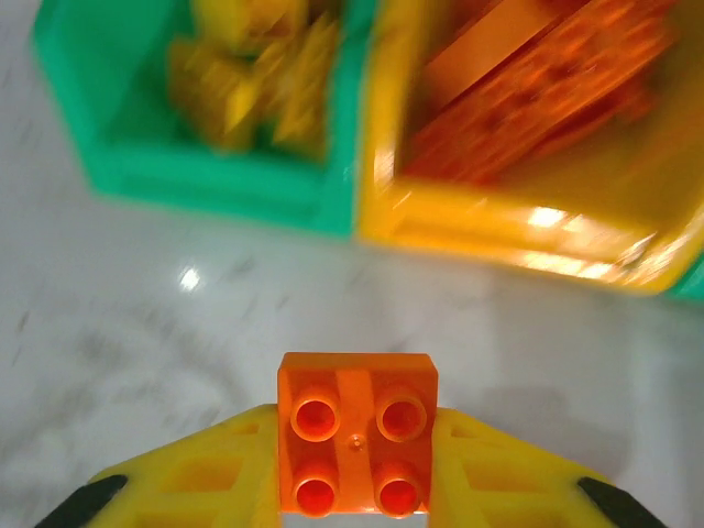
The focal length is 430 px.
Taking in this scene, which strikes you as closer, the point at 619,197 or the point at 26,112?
the point at 619,197

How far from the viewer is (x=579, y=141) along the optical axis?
197 millimetres

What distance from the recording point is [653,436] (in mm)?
182

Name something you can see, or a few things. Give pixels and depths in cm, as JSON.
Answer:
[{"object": "orange brick", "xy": [358, 380], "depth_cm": 8.5}]

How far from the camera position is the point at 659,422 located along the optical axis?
183 mm

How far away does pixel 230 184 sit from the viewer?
17.6cm

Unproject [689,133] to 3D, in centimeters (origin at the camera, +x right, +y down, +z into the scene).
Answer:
(11.7, -4.7, 14.9)

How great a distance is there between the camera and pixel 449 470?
0.066 meters

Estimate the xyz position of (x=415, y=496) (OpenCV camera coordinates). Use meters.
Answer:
(0.012, 0.044, 0.083)

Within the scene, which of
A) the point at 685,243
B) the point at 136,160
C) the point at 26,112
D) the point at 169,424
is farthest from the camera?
the point at 26,112

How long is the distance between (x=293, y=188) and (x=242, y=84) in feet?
0.159

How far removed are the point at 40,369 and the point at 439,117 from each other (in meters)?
0.225

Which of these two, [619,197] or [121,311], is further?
[121,311]

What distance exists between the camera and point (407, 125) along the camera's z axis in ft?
0.604

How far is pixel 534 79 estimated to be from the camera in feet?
0.557

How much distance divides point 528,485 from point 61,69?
7.61 inches

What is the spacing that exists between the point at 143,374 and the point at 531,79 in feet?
0.709

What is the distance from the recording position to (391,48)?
13.5cm
